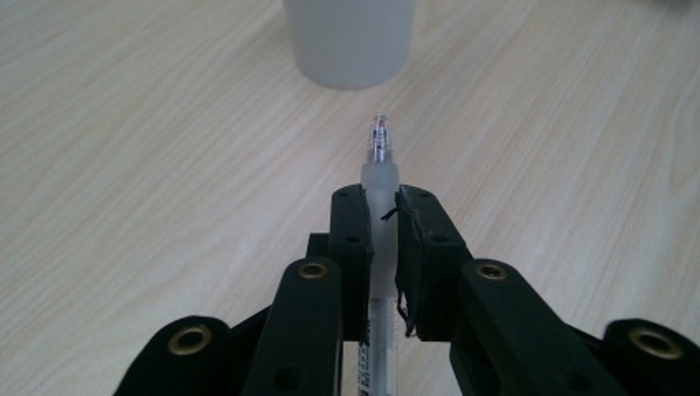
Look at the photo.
The white cup seen at [352, 40] sits 208mm from the camera.
Looking through the camera, point [185, 43] is about 275mm away.
The camera depth at point [659, 197] is 195mm.
The estimated depth of point [222, 137] from the camera is 228mm.
